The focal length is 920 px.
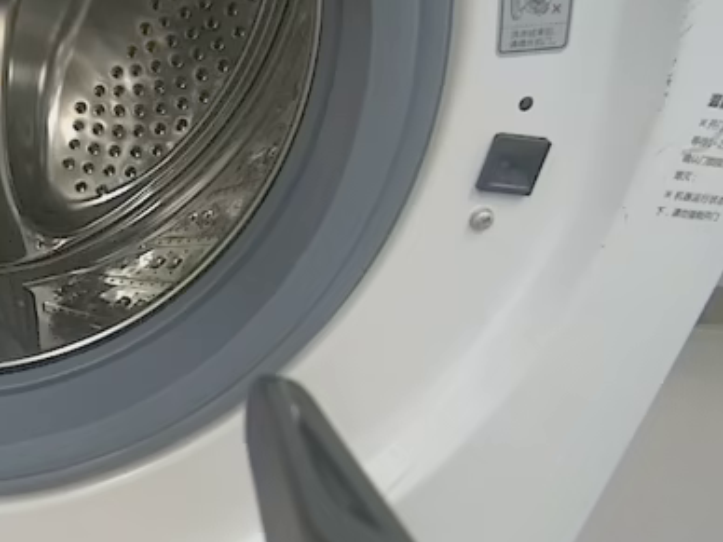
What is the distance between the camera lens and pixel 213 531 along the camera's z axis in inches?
15.24

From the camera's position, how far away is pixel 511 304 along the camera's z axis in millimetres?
382

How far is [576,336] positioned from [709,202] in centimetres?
6.4

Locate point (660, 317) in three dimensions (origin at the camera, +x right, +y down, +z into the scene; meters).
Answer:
(0.107, 0.018, 0.390)

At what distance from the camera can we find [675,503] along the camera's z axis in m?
1.07

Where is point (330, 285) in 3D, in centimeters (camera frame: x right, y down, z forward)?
(-1.1, 0.6, 34.6)

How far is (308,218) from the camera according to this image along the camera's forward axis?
1.116ft

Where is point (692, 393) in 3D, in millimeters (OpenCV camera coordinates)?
(388, 152, 1296)

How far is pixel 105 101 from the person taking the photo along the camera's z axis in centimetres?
60.4

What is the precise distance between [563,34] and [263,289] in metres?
0.13

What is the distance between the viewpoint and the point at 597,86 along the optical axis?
1.130 ft

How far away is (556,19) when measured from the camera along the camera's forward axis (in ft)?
1.07

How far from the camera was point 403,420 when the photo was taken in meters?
0.39

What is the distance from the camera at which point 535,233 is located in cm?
37.0
